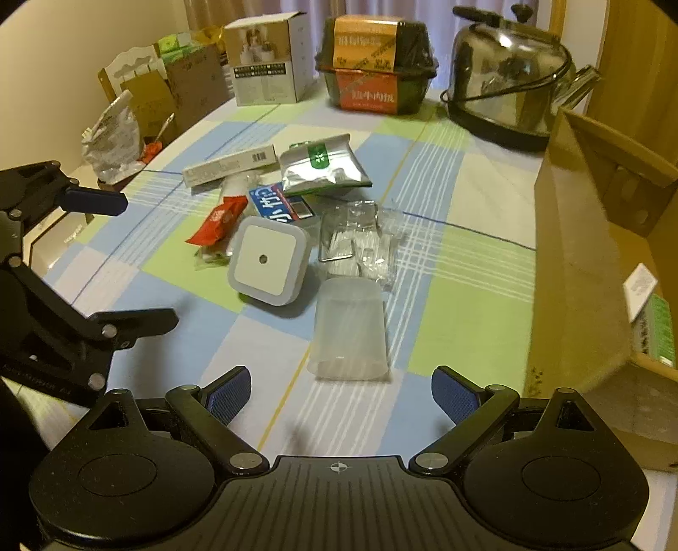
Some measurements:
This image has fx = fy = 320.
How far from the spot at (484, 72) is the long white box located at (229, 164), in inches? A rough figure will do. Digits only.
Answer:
16
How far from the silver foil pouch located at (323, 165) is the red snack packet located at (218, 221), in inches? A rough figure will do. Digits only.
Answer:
5
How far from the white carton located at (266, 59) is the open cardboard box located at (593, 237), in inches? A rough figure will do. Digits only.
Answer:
23
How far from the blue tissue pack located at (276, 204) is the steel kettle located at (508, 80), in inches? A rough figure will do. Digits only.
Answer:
15
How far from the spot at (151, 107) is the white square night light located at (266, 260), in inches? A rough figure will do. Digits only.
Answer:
47
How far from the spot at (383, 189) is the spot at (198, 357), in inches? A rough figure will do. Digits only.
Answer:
11
